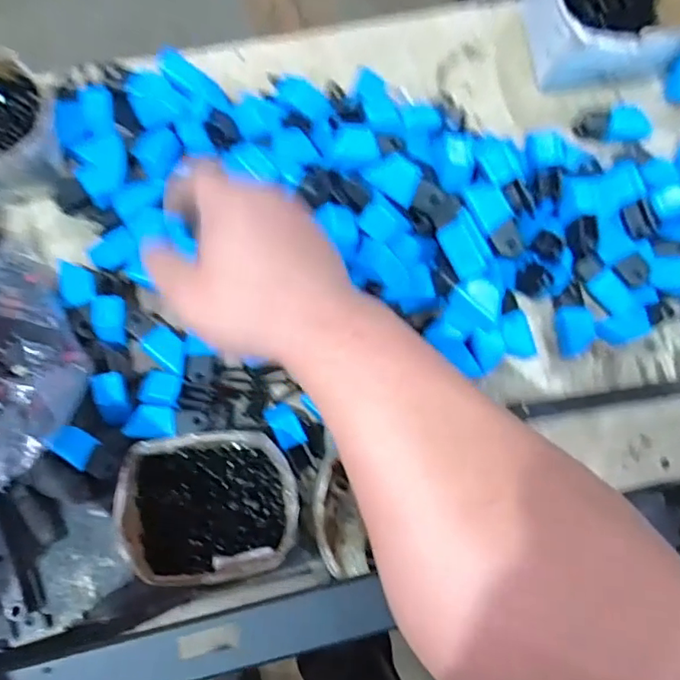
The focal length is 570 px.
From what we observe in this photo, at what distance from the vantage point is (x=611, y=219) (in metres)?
0.659

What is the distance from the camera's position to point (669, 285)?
675 millimetres

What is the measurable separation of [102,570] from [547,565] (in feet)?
1.623

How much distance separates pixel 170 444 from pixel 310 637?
0.296m

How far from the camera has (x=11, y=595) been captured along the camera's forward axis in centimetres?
50.1

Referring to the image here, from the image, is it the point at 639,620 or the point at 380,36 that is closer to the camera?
the point at 639,620

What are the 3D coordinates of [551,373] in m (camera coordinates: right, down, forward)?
(0.238, 0.046, 0.663)

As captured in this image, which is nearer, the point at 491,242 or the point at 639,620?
the point at 639,620

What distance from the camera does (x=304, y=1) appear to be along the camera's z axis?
1.930 meters

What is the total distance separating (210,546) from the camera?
526mm

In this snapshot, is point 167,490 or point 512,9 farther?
point 512,9

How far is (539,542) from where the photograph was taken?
0.211 metres

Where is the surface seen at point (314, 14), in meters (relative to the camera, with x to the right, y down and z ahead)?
(-0.090, -0.964, 1.932)

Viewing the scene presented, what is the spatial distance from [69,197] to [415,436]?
21.30 inches

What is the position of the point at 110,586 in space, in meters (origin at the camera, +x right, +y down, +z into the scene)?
(-0.240, 0.259, 0.538)

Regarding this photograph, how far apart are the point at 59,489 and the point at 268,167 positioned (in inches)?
15.44

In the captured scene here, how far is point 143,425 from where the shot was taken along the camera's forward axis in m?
0.568

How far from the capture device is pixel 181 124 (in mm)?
650

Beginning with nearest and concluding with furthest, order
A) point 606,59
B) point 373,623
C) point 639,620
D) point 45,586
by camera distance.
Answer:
point 639,620 < point 373,623 < point 45,586 < point 606,59

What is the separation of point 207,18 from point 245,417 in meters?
1.724

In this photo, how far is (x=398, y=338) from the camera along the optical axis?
273 millimetres

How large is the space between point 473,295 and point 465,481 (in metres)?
0.389

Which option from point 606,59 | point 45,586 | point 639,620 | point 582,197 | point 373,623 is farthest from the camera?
point 606,59
